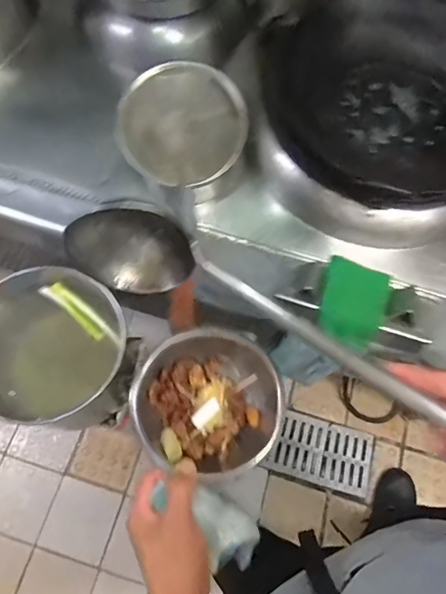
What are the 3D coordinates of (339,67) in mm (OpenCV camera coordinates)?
(225, -441, 784)

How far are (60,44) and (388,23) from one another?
0.697m

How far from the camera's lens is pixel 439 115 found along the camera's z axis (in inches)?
32.06

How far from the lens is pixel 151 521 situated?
0.394 metres

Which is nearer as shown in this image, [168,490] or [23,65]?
[168,490]

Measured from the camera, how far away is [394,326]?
2.115ft

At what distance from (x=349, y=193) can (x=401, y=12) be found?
381 mm

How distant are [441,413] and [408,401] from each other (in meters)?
0.025

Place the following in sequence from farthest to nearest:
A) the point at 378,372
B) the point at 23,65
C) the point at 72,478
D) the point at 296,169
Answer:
the point at 72,478, the point at 23,65, the point at 296,169, the point at 378,372

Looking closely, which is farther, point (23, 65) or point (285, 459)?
point (285, 459)

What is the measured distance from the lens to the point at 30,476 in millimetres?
1253

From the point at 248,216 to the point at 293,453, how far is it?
2.808 ft

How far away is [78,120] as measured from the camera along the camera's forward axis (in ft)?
3.085

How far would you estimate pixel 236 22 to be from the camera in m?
0.963

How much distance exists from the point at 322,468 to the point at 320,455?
0.040 m

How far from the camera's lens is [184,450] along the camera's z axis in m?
0.453

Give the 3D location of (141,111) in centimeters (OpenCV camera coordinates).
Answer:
(-15.0, -34.0, 74.3)

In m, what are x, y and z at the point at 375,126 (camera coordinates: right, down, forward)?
(0.300, -0.336, 0.802)

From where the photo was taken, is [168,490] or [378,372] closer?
[378,372]

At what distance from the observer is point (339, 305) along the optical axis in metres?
0.664

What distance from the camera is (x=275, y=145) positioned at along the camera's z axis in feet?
2.443

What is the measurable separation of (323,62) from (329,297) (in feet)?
1.524

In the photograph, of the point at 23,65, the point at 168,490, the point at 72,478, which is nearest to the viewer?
the point at 168,490
